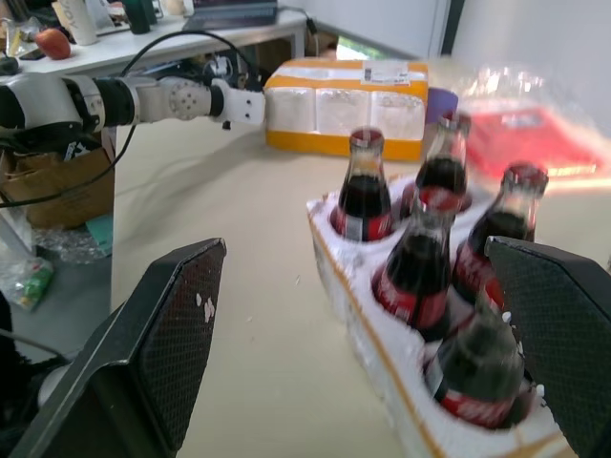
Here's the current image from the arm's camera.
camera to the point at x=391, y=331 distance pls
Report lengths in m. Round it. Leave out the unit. 0.26
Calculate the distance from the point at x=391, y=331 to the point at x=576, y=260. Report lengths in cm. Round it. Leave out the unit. 20
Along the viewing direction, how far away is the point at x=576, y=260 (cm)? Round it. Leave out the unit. 7
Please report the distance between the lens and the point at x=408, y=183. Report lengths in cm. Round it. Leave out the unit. 38
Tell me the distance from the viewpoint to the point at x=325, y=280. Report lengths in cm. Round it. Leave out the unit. 38
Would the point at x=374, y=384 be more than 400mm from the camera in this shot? no
